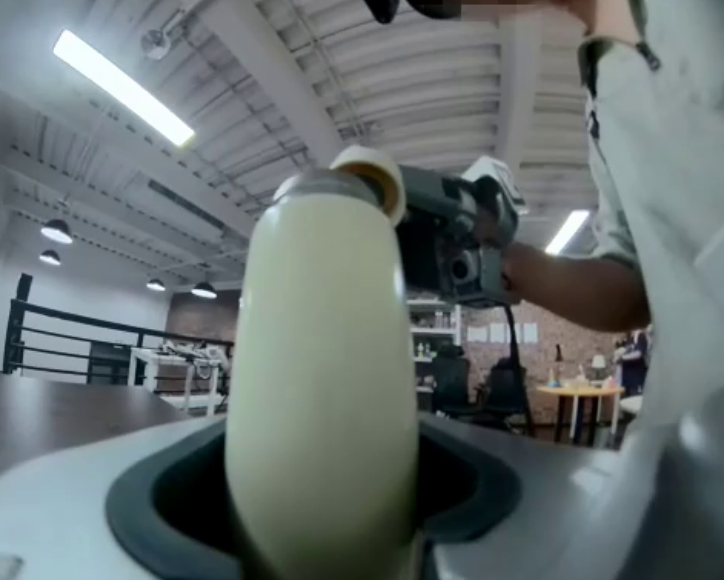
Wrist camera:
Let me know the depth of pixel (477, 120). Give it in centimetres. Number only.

173.9

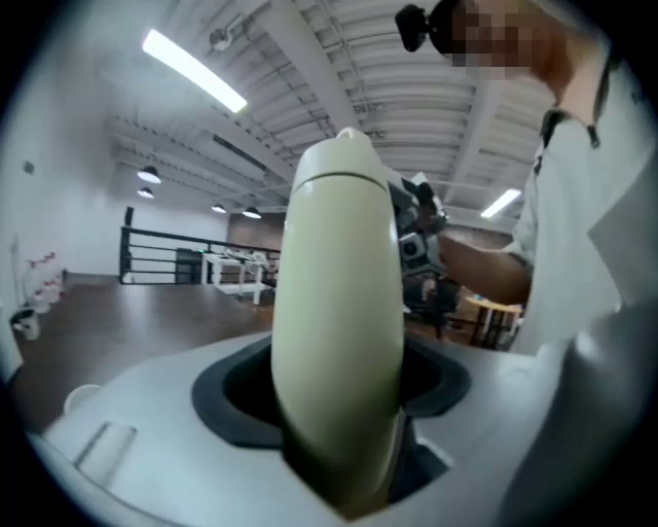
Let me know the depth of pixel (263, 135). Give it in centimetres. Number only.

213.3

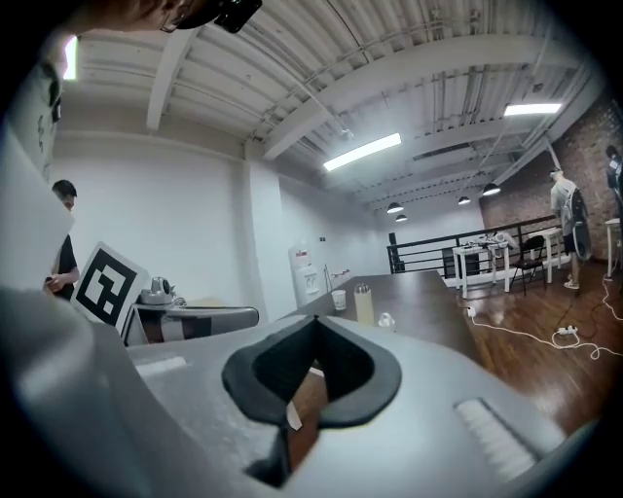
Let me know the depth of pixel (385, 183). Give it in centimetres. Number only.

403.4

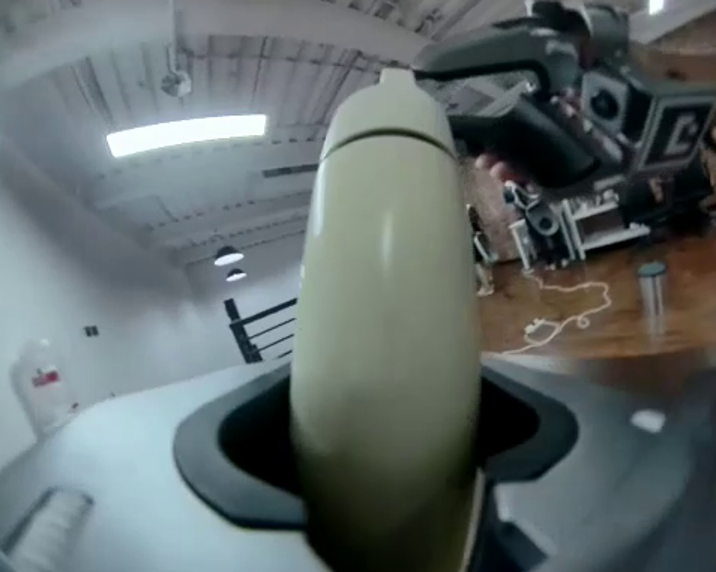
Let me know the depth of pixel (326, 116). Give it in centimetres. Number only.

224.8

